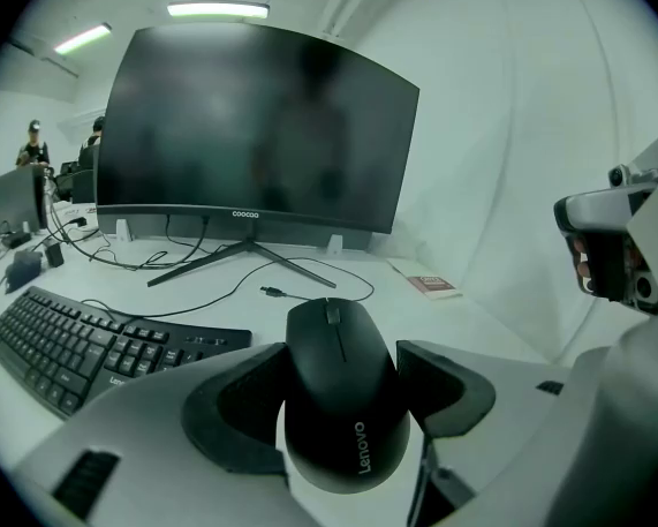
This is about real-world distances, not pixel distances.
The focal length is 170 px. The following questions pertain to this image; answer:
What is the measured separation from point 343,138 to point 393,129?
11.5 cm

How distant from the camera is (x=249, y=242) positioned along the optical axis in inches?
14.27

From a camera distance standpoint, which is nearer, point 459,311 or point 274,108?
point 274,108

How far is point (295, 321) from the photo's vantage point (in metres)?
0.121

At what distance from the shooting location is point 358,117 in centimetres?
25.8

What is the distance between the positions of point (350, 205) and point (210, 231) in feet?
1.081

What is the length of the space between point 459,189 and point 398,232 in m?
0.240

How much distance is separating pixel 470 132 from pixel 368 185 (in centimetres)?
44.7

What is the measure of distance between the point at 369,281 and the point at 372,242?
199mm

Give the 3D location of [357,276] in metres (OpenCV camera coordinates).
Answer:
(0.065, 0.029, 0.391)

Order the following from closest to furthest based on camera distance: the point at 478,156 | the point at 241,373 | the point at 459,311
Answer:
the point at 241,373, the point at 459,311, the point at 478,156

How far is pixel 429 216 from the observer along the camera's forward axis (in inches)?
21.37

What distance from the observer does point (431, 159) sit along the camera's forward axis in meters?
0.523

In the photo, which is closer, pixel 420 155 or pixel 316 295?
pixel 316 295

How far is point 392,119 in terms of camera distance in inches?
10.81

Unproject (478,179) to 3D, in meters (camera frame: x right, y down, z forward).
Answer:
(0.424, -0.241, 0.366)

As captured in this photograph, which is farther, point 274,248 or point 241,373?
point 274,248

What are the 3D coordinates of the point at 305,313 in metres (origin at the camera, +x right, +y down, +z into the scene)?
(-0.017, 0.036, 0.123)

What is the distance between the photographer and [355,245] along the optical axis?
1.622 feet

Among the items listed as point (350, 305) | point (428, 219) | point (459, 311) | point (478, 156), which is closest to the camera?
point (350, 305)

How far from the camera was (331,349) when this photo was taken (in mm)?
100

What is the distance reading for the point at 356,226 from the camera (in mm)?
350

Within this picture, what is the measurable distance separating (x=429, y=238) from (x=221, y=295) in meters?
0.606
